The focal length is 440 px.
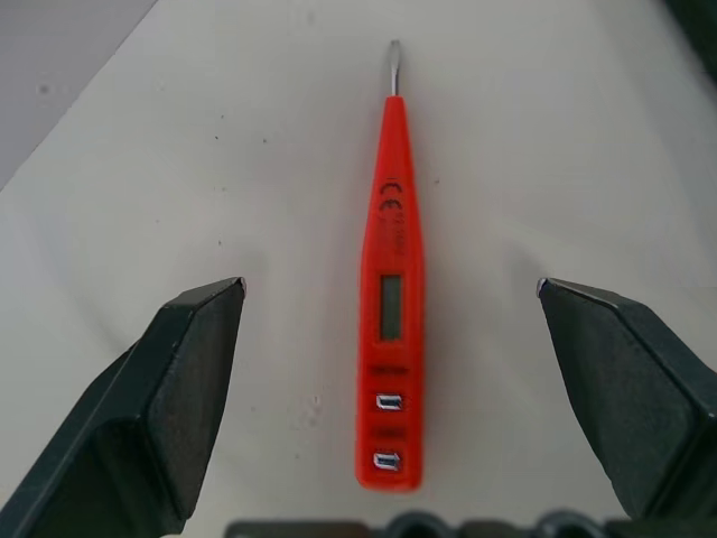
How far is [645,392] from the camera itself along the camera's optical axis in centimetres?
6.7

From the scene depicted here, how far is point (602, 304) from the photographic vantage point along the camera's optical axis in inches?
3.08

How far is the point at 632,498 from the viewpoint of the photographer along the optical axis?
0.071 meters

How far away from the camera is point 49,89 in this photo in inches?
6.35

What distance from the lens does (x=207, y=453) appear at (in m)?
0.078

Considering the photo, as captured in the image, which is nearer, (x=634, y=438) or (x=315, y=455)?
(x=634, y=438)

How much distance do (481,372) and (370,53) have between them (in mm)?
99

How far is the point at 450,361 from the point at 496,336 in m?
0.014

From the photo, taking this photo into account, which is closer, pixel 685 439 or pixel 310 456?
pixel 685 439

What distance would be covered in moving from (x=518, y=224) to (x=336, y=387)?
6.7 centimetres

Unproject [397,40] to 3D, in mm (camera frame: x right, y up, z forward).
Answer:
(11, 69, 133)

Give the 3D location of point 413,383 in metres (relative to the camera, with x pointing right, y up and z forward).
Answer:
(0.014, -0.028, 0.110)

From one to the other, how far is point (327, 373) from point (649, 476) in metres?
0.078

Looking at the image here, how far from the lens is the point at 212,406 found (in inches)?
3.15

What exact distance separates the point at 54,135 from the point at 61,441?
5.62 inches

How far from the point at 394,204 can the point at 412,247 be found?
1.2 cm

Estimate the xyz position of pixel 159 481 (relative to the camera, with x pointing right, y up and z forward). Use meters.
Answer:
(-0.029, -0.031, 0.064)

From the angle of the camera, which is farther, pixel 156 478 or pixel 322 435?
pixel 322 435

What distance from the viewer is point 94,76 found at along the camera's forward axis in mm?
157

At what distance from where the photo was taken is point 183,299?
0.262ft

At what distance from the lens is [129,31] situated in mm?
156
